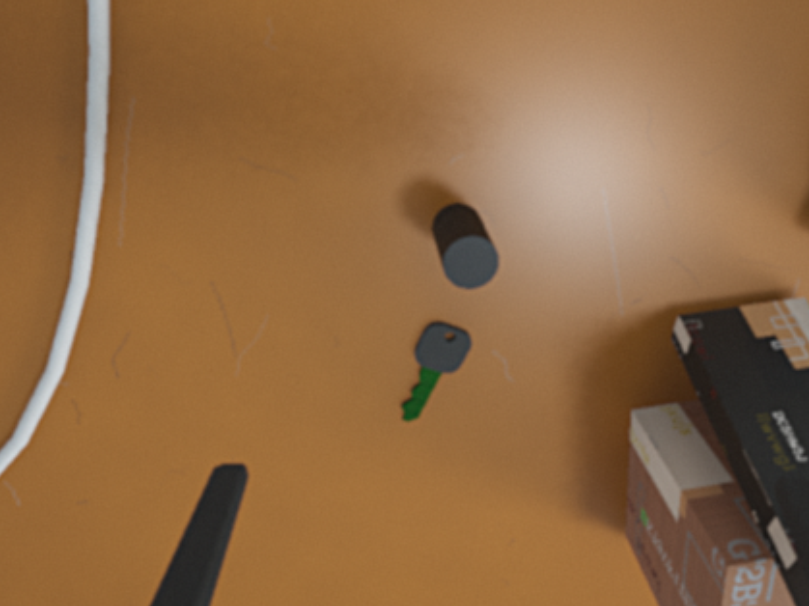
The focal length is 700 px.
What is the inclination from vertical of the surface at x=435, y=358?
around 89°
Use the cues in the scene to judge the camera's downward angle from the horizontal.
around 63°
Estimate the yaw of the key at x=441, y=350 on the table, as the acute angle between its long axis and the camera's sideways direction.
around 66°
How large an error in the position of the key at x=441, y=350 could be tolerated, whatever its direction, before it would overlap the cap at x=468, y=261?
around 1.1 inches
